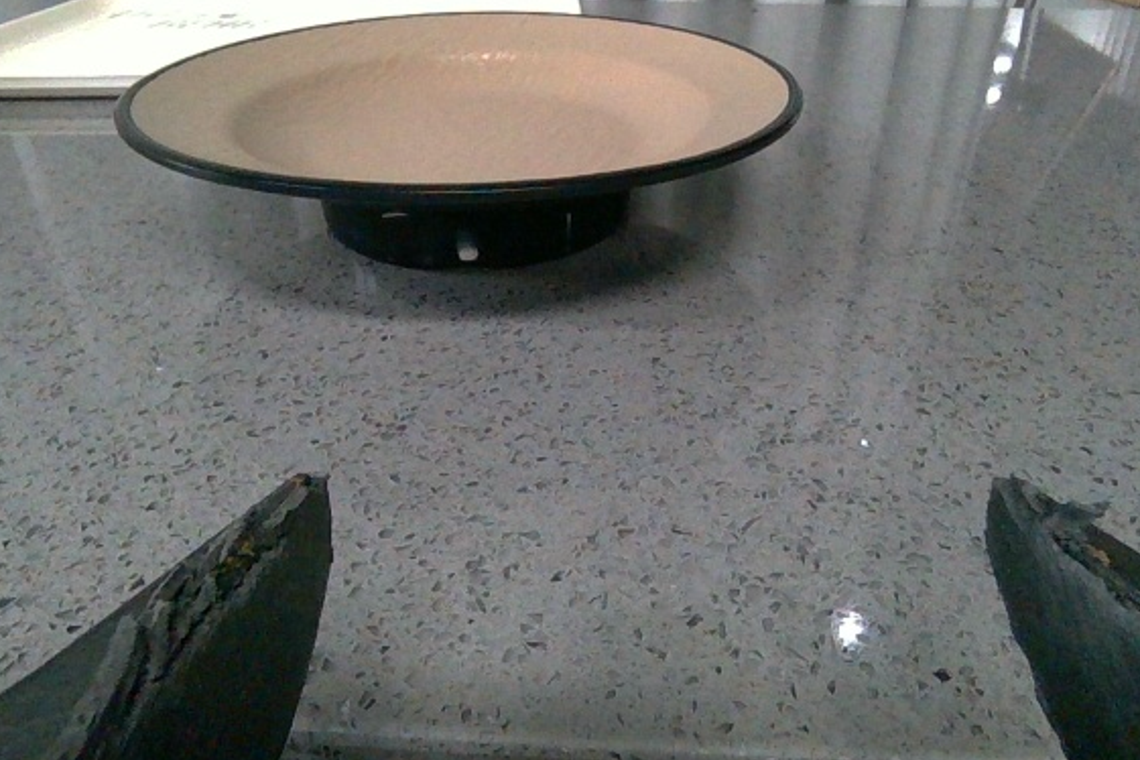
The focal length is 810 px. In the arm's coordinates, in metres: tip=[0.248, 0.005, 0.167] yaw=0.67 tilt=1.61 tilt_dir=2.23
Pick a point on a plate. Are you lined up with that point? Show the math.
Plate: at (464, 106)
Going straight down, the gripper lands at: (636, 749)
Gap right in the image ≈ -0.054 m
Gap up in the image ≈ 0.266 m
Image right, in the arm's axes = (cos(yaw), sin(yaw)) = (cos(0.67), sin(0.67)) = (0.784, 0.621)
Image up, in the arm's axes = (-sin(yaw), cos(yaw)) = (-0.621, 0.784)
Move = gap right × image right + gap up × image up = -0.054 × (0.784, 0.621) + 0.266 × (-0.621, 0.784) = (-0.208, 0.175) m
Target = tip + move = (0.248, 0.005) + (-0.208, 0.175) = (0.040, 0.180) m
Distance to move = √((-0.208)² + 0.175²) = 0.272 m
Lined up (within 0.02 m)? 0.272 ≥ 0.02, so no
